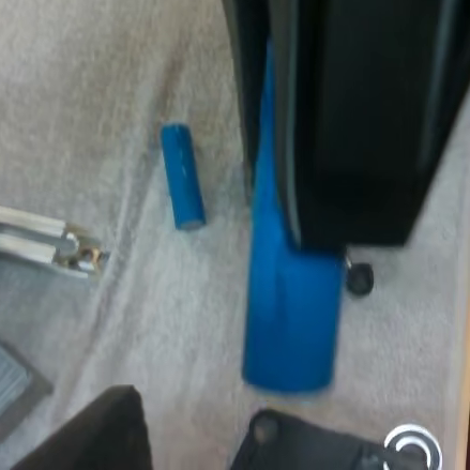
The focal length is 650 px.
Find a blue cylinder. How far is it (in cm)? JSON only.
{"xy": [176, 137], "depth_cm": 39.1}
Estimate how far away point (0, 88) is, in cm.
42.0
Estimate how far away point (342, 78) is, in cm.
8.3
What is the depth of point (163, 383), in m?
0.357
